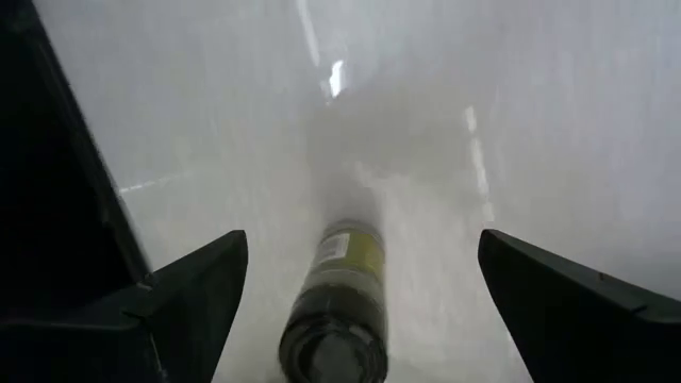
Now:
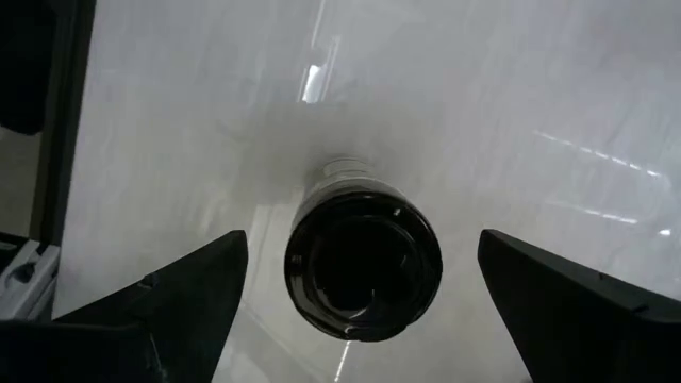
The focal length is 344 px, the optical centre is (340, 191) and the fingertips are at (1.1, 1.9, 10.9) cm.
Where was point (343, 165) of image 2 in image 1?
[340, 245]
